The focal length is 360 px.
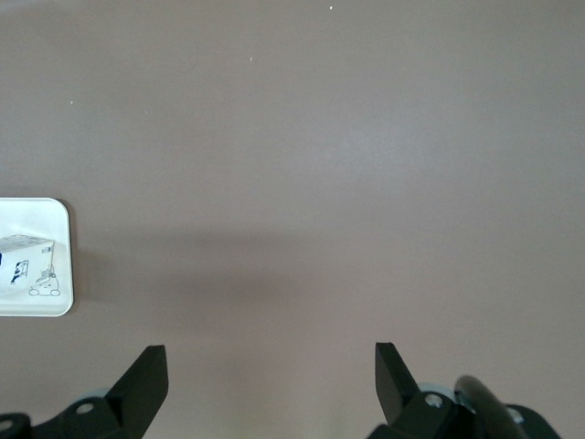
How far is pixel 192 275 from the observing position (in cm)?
64.1

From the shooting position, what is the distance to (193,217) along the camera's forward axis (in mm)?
630

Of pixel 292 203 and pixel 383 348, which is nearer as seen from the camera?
pixel 383 348

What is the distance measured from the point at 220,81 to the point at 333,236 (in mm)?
330

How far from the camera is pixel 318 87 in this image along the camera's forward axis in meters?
0.599

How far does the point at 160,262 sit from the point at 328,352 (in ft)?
1.140

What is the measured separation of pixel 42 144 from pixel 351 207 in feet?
1.845

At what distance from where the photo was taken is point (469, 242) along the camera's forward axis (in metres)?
0.615

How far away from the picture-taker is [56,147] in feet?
2.060

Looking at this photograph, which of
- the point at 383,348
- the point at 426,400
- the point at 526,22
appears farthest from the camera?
the point at 526,22

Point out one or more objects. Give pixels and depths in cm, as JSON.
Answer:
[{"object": "carton", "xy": [23, 261], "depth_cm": 57.8}]

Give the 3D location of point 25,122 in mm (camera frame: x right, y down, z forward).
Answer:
(-481, -176, 625)

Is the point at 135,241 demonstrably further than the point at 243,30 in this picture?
Yes

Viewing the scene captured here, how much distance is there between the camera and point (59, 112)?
62.1 cm

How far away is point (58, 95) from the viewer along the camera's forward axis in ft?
2.029

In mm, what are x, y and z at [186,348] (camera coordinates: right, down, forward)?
(-201, 238, 656)

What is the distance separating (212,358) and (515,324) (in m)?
0.552

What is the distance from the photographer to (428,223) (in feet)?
2.017
